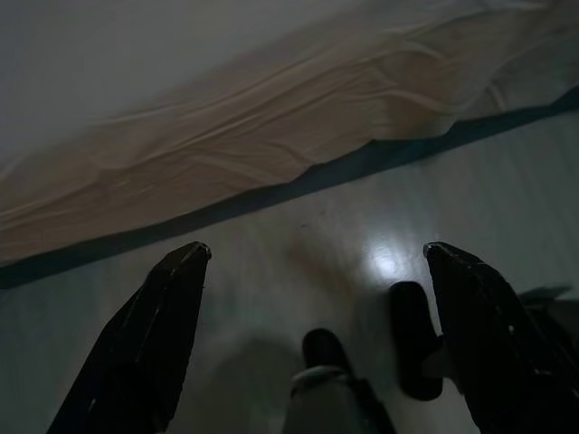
Prompt: Is the spot at pixel (x=295, y=318) more distant from the camera than 13 inches? Return a boolean.
Response: True

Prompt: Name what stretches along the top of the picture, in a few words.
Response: a draped, wrinkled sheet

Prompt: Out of the spot at pixel (x=521, y=174) and the spot at pixel (x=190, y=61), which is closer in? Reply in plain English.
Response: Looks like the spot at pixel (x=190, y=61).

Prompt: Estimate the distance from the camera to the pale glossy floor at (x=298, y=272). No need to be exact. Reply in plain English.
Response: Looks like 25 inches.

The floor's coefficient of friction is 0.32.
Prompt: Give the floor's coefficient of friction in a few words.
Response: 0.32

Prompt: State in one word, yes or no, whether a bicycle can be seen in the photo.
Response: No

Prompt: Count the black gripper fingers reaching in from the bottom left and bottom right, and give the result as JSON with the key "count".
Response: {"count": 2}

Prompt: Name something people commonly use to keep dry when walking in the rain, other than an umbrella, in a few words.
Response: a raincoat

